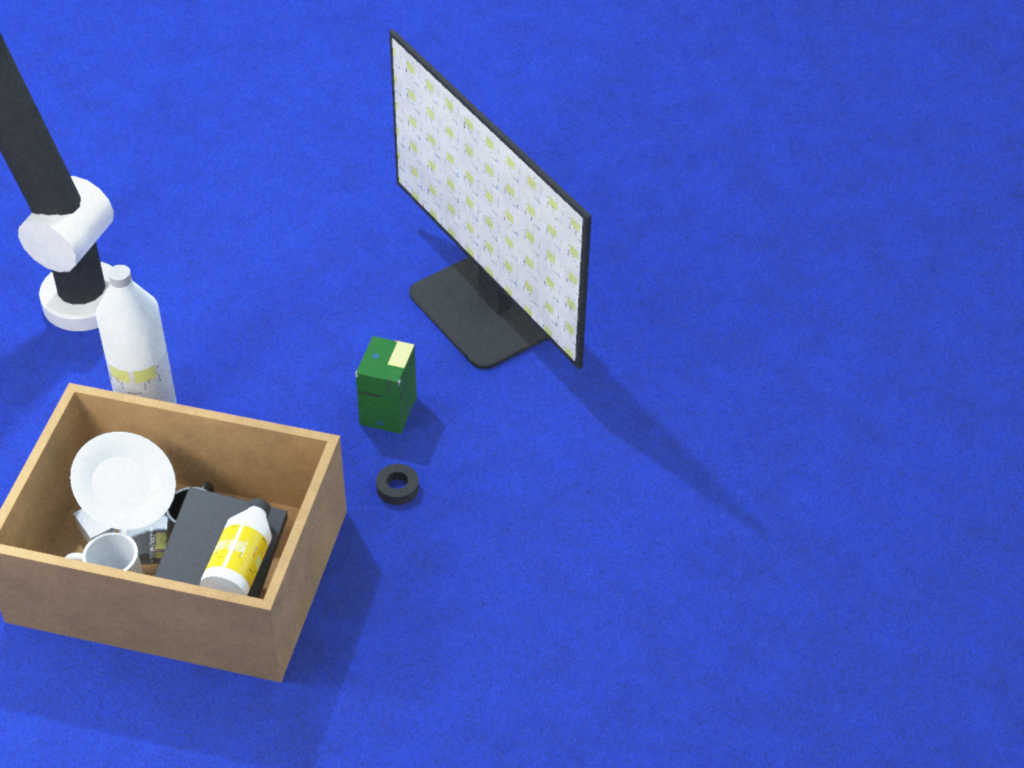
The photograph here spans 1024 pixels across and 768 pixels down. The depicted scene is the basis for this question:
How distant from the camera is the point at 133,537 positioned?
2.576 meters

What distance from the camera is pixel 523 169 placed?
2.586m

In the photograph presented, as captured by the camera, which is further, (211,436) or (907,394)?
(907,394)

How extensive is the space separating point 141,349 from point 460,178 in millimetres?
551

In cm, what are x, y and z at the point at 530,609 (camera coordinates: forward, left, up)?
(253.8, -2.6, -31.4)

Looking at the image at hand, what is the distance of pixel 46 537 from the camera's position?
2.569 meters

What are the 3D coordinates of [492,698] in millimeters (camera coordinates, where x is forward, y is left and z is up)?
(2442, 26, -421)

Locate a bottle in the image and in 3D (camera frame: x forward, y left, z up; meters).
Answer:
(134, 339), at (2.572, 0.532, 0.063)

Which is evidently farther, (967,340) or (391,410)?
(967,340)

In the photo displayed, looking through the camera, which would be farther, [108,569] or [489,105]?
[489,105]

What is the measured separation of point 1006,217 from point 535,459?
0.964 metres

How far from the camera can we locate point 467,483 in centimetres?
268.6

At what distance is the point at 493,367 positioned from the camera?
9.319ft

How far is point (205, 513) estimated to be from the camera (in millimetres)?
2489

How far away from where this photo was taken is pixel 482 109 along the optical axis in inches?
128.14

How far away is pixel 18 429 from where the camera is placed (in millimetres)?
2745

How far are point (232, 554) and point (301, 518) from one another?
0.106 m

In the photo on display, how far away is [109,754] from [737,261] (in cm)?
129.0
